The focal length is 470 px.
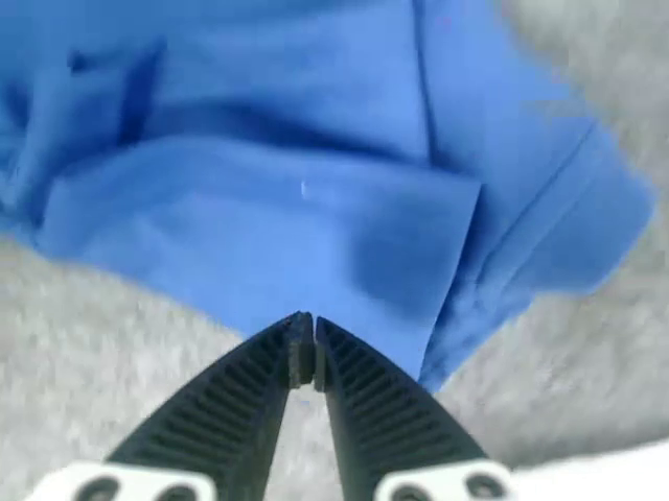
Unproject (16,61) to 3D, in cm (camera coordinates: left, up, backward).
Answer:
(8.9, 5.1, -12.7)

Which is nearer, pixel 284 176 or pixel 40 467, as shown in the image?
pixel 284 176

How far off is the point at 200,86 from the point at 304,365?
0.08 meters

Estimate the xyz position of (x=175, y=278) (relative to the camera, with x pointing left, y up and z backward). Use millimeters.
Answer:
(55, -9, -154)

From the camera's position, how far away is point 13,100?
13.0 cm

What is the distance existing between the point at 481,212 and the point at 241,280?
0.08 metres

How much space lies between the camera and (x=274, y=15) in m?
0.12

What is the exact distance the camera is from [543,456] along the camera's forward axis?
201 millimetres

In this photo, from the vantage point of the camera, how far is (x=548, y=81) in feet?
0.44

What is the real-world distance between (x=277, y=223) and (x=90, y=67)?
0.209 feet

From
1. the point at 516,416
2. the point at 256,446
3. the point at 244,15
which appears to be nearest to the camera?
the point at 256,446

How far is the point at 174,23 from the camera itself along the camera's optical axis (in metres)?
0.12

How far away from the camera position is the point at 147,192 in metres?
0.14

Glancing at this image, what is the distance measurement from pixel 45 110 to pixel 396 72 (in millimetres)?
94

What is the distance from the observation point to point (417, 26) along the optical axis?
0.413ft

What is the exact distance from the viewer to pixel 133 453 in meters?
0.07

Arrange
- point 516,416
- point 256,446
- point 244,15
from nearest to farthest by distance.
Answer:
1. point 256,446
2. point 244,15
3. point 516,416

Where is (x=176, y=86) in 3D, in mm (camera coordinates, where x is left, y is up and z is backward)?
(46, 45, -130)

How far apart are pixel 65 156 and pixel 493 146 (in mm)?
120

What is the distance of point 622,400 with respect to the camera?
0.611 feet

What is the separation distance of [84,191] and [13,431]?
138mm

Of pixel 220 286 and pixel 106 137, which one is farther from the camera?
pixel 220 286

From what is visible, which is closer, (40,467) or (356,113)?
(356,113)
